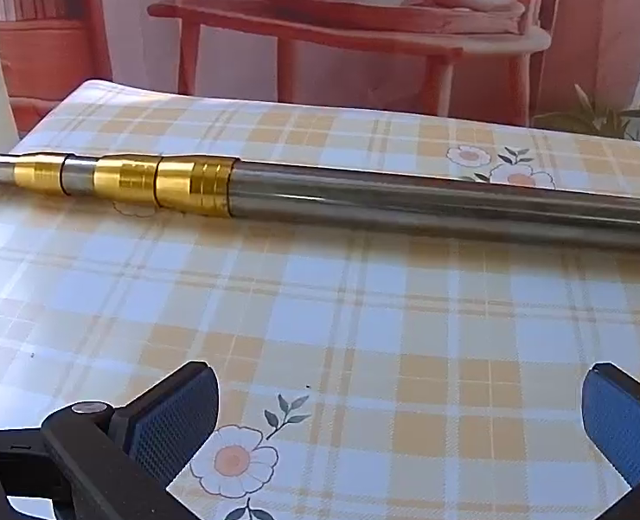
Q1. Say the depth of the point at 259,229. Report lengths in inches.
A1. 12.7

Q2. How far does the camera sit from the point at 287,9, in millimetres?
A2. 690

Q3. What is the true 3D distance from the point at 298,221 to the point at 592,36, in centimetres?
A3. 48.9

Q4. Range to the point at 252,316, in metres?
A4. 0.277

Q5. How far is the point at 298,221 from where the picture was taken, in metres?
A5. 0.324

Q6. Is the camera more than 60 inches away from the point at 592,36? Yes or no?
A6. No.

